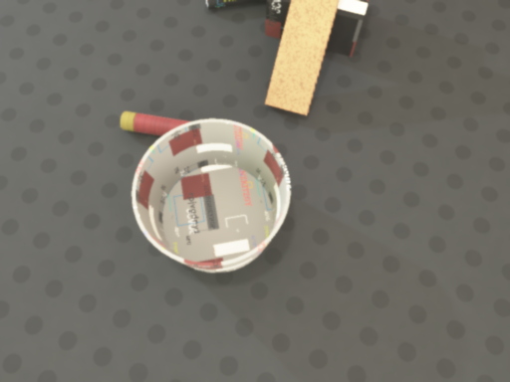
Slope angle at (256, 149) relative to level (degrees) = 83
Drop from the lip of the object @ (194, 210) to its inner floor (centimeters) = 6.8
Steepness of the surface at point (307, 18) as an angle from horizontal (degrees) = 34
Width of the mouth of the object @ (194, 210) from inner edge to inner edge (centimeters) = 12.0
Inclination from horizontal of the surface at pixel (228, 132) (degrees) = 83
